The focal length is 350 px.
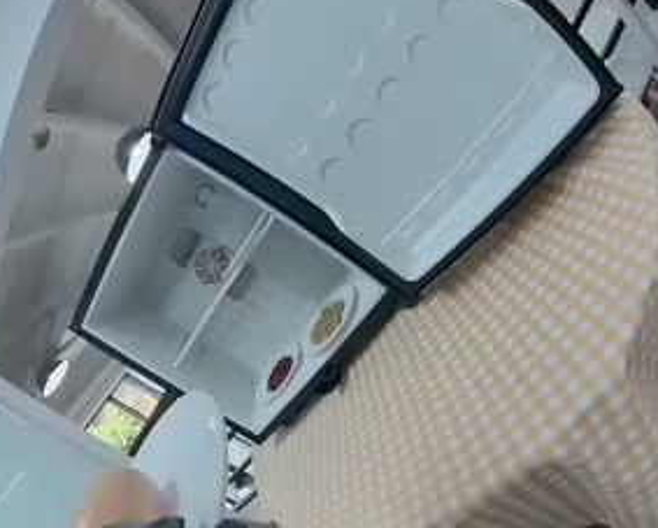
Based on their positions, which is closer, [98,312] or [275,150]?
[275,150]

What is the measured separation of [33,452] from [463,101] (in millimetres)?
1957

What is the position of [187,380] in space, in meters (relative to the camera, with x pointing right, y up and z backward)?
(-0.267, -0.222, -0.614)

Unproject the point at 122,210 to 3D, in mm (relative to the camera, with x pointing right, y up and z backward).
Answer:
(-324, 101, -511)

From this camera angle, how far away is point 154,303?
0.753 meters

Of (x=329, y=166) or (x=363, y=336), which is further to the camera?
(x=363, y=336)

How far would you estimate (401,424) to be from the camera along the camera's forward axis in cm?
43.8

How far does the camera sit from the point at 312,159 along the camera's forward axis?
1.543 feet

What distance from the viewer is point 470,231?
0.459 m

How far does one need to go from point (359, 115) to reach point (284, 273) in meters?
0.413

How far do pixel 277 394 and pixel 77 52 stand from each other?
12.599 feet

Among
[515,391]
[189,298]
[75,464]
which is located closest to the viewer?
[515,391]

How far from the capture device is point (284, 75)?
0.424 meters

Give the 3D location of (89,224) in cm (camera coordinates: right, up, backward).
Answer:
(-317.2, 69.6, -412.1)

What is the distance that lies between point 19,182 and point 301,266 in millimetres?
1525

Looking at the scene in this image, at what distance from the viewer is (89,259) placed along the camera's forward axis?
416.3 centimetres

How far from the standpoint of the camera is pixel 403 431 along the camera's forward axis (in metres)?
0.423

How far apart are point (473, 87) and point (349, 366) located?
18.41 inches

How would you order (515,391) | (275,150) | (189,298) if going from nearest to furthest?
(515,391)
(275,150)
(189,298)

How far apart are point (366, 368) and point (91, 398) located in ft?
14.338

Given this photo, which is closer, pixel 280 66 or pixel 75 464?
pixel 280 66

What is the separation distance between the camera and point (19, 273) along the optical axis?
308.5 cm

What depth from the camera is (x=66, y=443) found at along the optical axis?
1244 mm
